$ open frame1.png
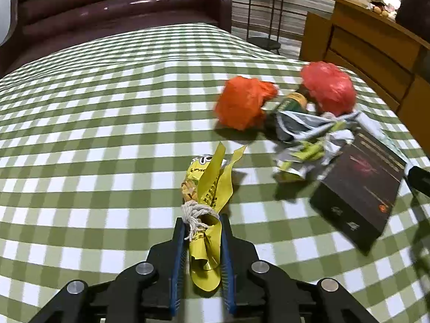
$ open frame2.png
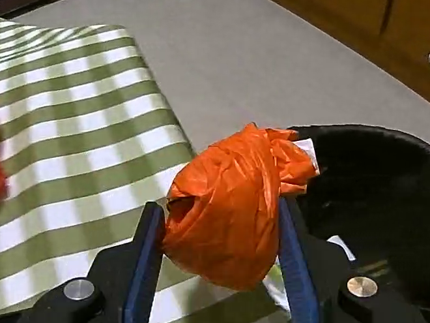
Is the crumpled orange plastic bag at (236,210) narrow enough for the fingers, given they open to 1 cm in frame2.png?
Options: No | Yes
No
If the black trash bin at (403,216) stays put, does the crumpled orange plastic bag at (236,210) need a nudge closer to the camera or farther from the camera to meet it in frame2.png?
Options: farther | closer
farther
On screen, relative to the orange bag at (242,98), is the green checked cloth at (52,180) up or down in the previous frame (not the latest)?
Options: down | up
down
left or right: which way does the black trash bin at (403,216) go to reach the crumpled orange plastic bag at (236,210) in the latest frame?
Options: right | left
left
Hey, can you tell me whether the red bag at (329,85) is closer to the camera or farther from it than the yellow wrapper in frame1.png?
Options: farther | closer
farther
